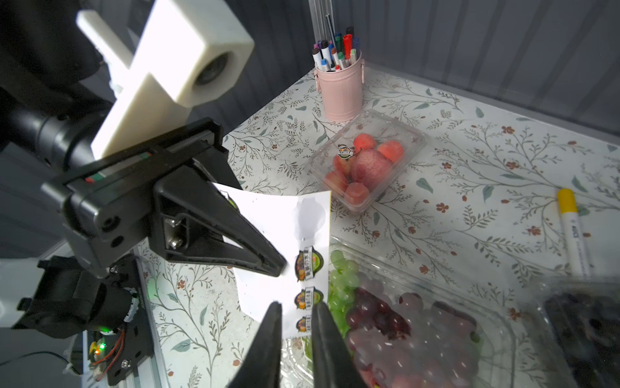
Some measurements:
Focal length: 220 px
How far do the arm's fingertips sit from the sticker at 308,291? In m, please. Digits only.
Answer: 0.030
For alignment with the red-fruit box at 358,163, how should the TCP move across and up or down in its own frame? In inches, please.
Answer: right by 3.5 and down by 1.1
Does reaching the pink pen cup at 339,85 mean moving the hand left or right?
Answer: right
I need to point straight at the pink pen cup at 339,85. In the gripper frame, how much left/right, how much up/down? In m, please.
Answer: right by 0.075 and up by 0.069
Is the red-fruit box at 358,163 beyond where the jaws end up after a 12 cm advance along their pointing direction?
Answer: yes
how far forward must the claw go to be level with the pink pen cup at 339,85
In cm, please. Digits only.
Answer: 42.7
